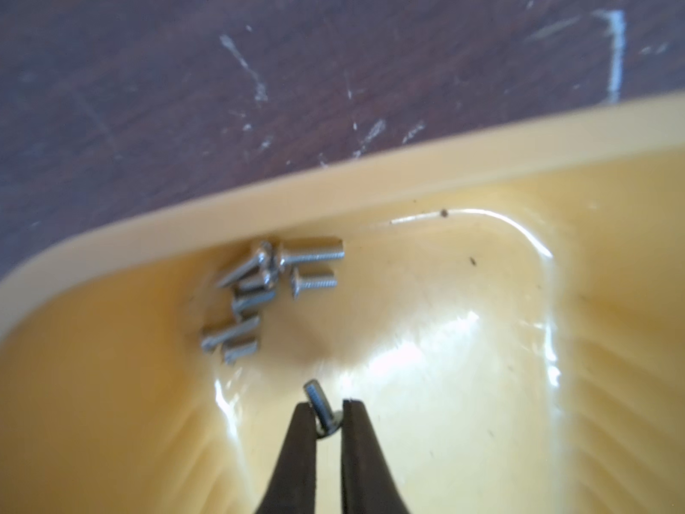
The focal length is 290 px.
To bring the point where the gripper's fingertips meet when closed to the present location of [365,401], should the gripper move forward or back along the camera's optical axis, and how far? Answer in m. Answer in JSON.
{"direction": "forward", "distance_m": 0.023}

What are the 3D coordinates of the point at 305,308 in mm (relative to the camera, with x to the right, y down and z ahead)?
(-15, 18, 109)

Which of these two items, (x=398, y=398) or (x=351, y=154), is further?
(x=398, y=398)

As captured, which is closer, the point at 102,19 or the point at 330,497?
the point at 102,19

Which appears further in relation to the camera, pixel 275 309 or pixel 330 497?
pixel 330 497

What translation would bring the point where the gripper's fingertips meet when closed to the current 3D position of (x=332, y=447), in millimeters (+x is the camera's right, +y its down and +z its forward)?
(2, 26, 28)

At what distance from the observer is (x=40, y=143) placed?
92 mm

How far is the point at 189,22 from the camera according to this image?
0.283 ft

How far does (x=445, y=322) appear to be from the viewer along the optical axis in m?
0.112

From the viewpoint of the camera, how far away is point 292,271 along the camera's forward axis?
0.340 feet

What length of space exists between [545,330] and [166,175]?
148mm

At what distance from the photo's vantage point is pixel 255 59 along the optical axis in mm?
89

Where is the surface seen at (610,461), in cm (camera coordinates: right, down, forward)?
(10.1, 7.3, 11.8)

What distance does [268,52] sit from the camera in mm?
89

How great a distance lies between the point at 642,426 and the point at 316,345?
11.3 cm

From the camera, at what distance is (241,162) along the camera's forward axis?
0.097m

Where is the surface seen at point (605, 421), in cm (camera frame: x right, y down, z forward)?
(9.7, 5.7, 11.5)

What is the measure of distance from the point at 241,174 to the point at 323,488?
130 mm

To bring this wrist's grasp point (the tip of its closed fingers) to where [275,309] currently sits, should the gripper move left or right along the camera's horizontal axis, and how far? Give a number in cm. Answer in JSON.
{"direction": "left", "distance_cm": 1.9}

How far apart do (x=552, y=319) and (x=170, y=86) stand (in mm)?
155

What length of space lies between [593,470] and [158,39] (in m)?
0.218

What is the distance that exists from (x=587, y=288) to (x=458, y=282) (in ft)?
0.138

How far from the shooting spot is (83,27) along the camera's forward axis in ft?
0.279

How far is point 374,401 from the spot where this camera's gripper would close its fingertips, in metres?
0.031

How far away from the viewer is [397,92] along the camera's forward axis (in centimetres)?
9.3
